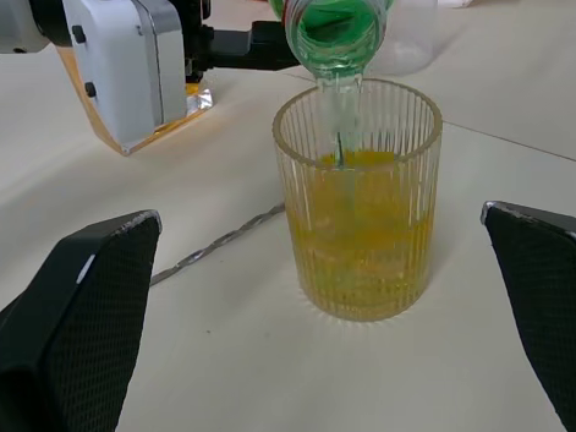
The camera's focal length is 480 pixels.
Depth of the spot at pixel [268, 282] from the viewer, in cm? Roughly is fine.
26 cm

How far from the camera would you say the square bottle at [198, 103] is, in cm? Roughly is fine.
40 cm

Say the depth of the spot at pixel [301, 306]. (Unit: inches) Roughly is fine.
10 in

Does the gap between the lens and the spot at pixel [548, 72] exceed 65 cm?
no

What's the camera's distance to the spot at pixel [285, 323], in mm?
244 mm

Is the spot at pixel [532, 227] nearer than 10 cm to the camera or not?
yes

